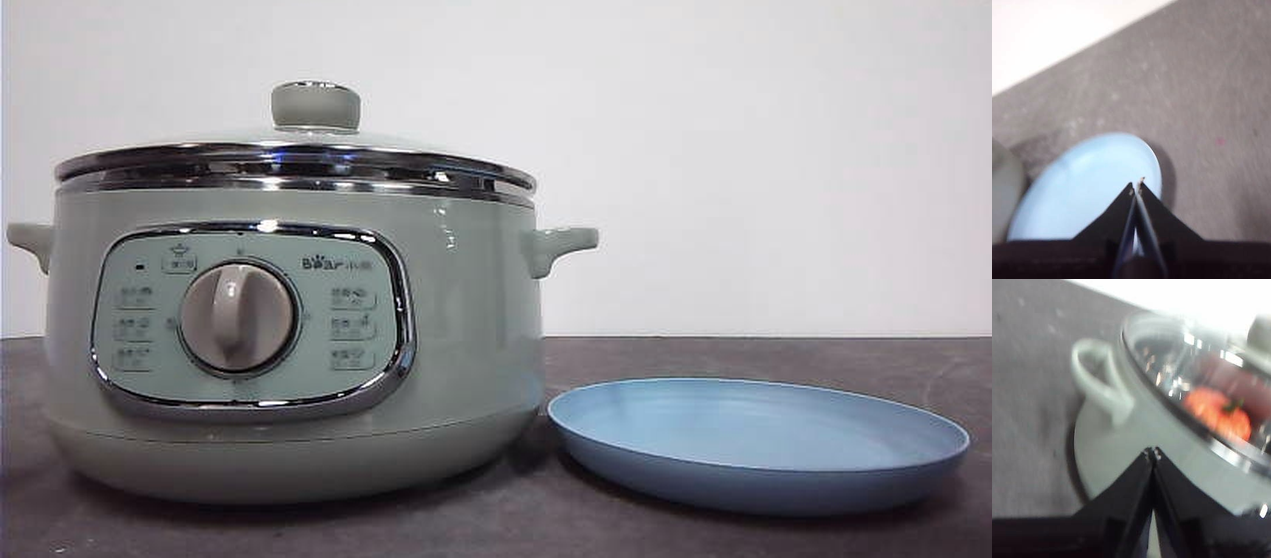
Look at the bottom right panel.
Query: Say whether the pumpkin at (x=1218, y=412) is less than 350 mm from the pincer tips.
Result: yep
